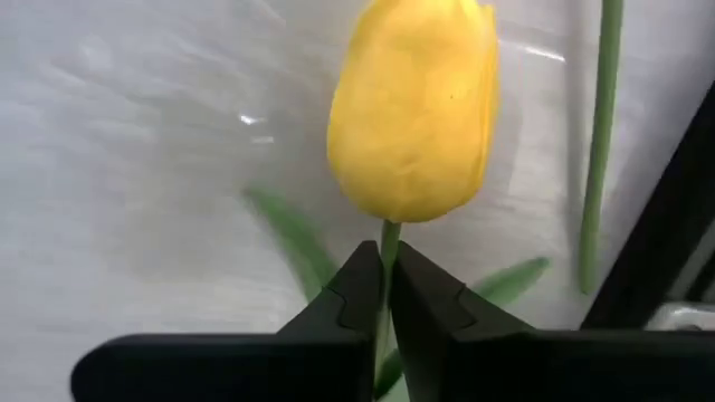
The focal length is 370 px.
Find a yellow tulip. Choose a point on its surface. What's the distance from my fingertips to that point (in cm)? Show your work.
Where the fingertips would meet: at (391, 261), depth ≈ 10.9 cm
Yellow tulip: at (416, 106), depth ≈ 7.7 cm
Forward = object depth - fingertip depth = 7.7 - 10.9 = -3.2 cm
Right of the fingertips ≈ 0.2 cm
Down from the fingertips ≈ -3.8 cm
Total distance = √(forward² + right² + down²) = √((-3.2)² + 0.2² + (-3.8)²) = 5.0 cm
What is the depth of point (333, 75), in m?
0.099
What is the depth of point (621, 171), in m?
0.114
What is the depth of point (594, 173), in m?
0.112
